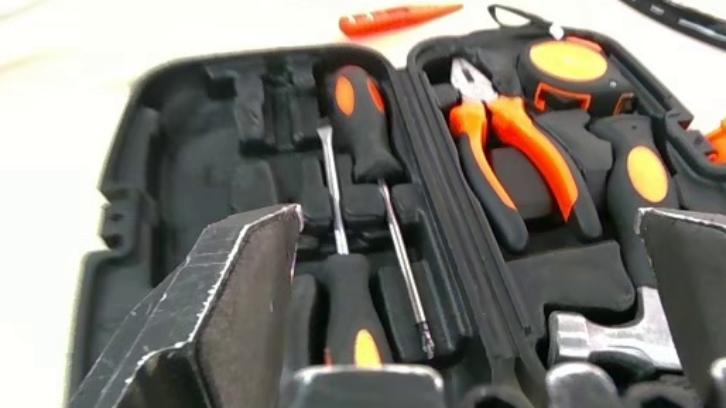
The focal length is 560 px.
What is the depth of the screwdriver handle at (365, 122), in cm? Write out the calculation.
Actual span ≈ 2.5 cm
Endpoints: (338, 130), (385, 118)
Span in the image = √((385 - 338)² + (130 - 118)²) = 49 px
Distance from the camera = focal length × actual span / span in the image = 560 × 2.5 / 49 = 28.6 cm
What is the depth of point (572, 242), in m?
0.254
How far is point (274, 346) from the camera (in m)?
0.083
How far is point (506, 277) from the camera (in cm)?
22.3
